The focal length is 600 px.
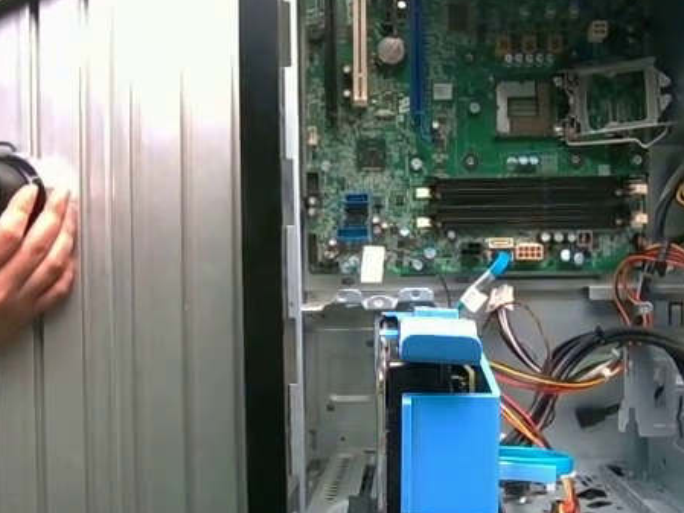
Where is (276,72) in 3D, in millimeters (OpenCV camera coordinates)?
(-30, -86, 291)

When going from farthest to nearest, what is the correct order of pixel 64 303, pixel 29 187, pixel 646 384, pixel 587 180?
pixel 64 303, pixel 29 187, pixel 587 180, pixel 646 384

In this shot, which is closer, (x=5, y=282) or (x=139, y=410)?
(x=5, y=282)

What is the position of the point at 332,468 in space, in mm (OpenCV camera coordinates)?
(-6, 144, 402)

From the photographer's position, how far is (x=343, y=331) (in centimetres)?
45.3

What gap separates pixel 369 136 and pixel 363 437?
0.732 feet

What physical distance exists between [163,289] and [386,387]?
1.232 ft

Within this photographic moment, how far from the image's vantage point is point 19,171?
0.46 m

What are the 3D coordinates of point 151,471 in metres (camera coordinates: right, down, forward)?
(-0.148, 0.168, 0.469)

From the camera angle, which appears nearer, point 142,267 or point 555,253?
point 555,253

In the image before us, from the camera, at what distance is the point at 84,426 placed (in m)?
0.48

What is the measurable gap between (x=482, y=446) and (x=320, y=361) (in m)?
0.34

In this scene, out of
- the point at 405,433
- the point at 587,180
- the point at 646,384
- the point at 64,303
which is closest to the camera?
the point at 405,433

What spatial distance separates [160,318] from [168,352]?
0.03 m

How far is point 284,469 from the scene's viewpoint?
0.28 m

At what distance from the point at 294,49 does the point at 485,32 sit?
0.20m

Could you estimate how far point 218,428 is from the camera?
465 millimetres

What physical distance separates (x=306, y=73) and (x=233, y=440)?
282 mm

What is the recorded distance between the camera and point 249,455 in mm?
283

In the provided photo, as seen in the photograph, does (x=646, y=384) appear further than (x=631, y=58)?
No

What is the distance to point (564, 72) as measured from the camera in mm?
427

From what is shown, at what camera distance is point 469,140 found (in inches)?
17.11

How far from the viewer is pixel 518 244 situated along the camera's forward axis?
0.42 m
